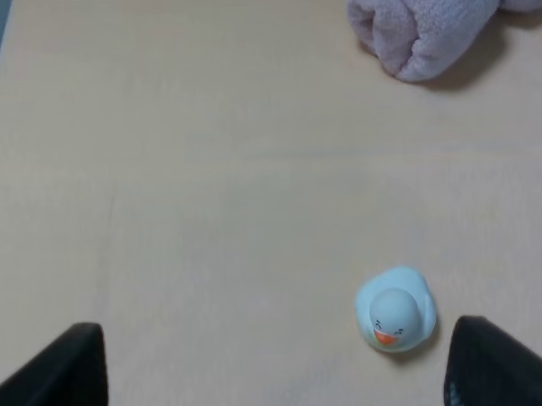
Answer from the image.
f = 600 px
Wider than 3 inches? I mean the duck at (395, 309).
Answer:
No.
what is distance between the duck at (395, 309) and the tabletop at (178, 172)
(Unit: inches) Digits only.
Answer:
7.3
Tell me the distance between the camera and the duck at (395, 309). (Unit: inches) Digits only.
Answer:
13.2
